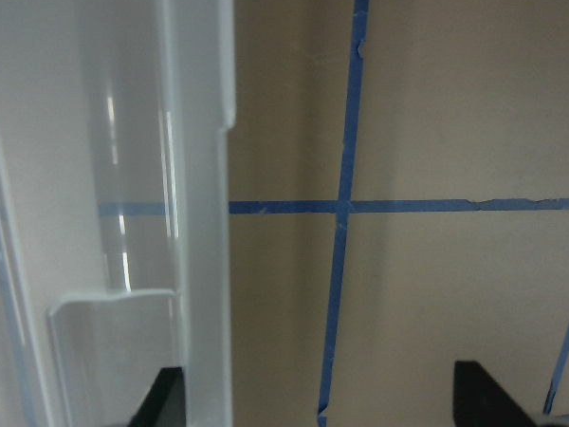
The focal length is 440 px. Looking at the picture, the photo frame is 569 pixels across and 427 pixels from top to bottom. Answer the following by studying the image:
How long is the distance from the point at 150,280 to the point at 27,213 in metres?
0.096

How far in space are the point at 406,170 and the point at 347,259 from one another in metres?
0.084

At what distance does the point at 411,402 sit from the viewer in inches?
16.51

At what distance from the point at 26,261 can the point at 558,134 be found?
41.1cm

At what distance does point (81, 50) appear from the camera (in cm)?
27.3

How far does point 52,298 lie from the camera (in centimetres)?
32.6

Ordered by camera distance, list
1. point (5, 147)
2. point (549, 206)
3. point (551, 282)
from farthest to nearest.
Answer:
point (551, 282)
point (549, 206)
point (5, 147)

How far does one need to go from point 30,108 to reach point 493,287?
0.384 metres

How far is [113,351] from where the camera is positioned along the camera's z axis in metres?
0.349

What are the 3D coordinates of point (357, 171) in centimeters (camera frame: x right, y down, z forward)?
(5.5, -3.2, 33.0)

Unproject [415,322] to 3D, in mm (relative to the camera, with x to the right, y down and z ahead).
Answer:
(115, 95, 387)

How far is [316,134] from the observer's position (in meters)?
0.315

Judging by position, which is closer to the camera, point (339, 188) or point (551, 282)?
point (339, 188)

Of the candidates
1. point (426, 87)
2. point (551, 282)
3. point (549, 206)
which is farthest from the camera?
point (551, 282)

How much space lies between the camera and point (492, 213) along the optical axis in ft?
1.183

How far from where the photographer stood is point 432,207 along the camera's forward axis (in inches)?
13.78

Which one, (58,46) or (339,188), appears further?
(339,188)

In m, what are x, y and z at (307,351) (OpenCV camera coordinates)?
(0.020, 0.119, 0.380)

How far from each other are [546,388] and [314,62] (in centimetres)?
39.7

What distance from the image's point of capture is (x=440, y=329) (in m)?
0.394

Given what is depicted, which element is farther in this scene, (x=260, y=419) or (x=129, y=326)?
(x=260, y=419)

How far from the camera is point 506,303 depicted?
39.6 centimetres

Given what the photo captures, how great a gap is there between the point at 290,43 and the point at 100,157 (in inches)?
5.81
